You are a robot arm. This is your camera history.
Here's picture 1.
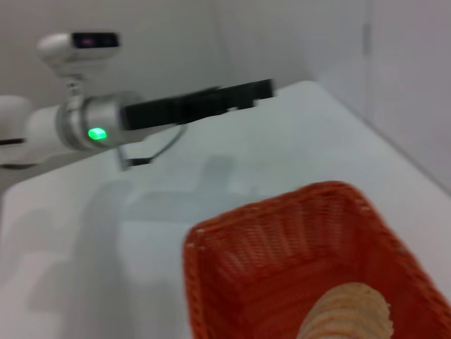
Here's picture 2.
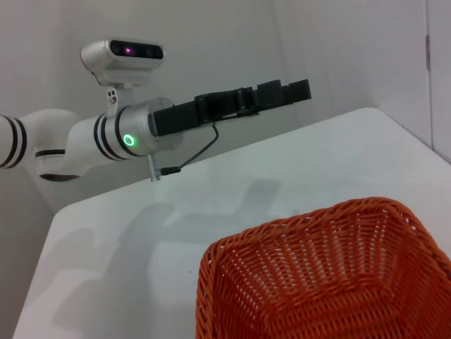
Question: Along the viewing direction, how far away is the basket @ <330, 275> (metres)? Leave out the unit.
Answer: 0.426

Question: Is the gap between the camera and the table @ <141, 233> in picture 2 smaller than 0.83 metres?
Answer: Yes

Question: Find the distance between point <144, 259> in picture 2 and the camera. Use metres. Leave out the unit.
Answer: 0.577

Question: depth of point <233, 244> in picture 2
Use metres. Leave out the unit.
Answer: 0.419

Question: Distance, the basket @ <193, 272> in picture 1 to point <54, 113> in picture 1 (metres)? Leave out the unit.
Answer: 0.250

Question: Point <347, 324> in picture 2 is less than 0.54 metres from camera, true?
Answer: Yes

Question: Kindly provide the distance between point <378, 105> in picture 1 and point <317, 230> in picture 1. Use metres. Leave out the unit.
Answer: 0.244

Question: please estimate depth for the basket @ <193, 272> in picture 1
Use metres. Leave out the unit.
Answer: 0.417

